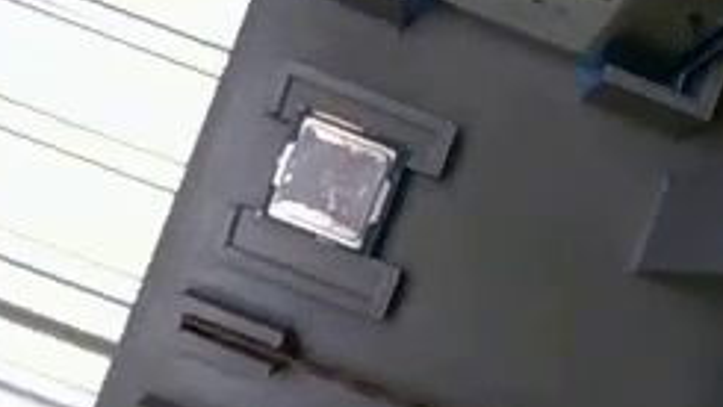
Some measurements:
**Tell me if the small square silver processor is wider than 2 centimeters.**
Yes

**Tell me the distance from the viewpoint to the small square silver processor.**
The camera sees the small square silver processor at a depth of 35.4 centimeters.

